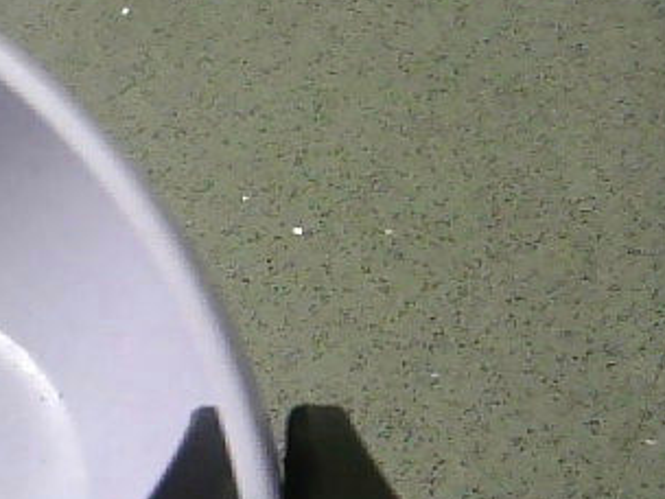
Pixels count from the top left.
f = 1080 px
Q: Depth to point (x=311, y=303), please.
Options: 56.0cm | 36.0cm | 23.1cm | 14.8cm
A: 56.0cm
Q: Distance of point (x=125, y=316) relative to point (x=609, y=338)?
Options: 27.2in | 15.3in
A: 15.3in
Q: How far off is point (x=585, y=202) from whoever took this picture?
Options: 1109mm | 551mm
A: 551mm
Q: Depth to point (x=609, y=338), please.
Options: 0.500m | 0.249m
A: 0.500m
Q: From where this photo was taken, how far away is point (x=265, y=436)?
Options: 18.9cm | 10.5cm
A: 10.5cm
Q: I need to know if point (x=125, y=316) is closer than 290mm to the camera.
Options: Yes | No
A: Yes
